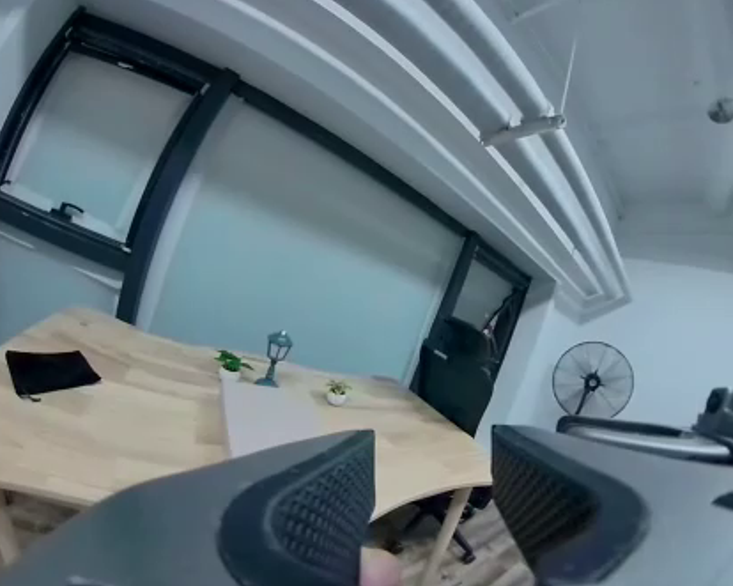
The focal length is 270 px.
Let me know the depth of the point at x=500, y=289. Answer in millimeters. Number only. 2114
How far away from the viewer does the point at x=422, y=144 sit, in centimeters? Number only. 113.6
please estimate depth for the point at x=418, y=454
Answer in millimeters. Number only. 679
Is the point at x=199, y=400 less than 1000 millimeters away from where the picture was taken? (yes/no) Yes
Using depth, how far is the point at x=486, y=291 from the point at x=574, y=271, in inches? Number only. 35.8
